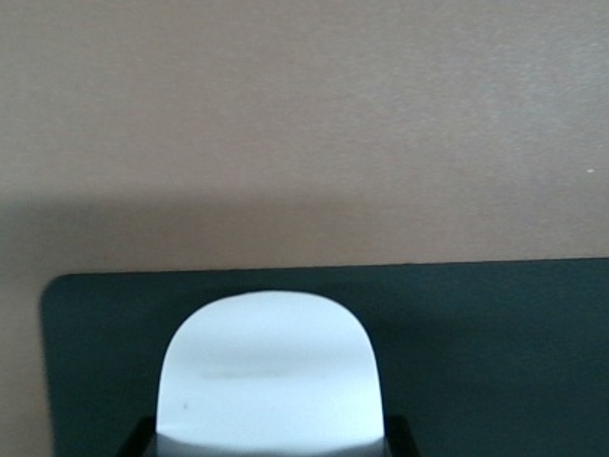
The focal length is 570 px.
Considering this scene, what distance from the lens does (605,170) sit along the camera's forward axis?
0.582 ft

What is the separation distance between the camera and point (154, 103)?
0.175m

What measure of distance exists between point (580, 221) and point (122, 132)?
0.147 metres

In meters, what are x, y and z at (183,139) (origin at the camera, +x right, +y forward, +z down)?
(-0.037, 0.177, -0.028)

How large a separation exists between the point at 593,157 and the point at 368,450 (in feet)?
0.375

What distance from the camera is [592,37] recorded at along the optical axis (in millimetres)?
172

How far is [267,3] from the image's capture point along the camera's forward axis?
0.171m

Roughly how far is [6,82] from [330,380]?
0.435 feet

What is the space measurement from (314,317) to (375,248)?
0.041 meters

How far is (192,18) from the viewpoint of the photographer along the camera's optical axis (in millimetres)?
172

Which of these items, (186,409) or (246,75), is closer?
(186,409)

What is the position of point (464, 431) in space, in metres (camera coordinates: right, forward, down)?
(0.053, 0.188, 0.068)

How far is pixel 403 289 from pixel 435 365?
2.8 centimetres

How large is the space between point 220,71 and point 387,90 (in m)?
0.052

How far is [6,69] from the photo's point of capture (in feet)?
0.571

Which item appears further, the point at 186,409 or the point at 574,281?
the point at 574,281

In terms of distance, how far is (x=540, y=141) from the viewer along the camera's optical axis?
176 millimetres

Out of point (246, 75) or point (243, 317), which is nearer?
point (243, 317)

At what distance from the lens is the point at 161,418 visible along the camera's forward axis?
14.0 centimetres

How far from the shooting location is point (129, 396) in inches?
7.34

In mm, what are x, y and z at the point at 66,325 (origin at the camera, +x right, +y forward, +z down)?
(-77, 184, 31)
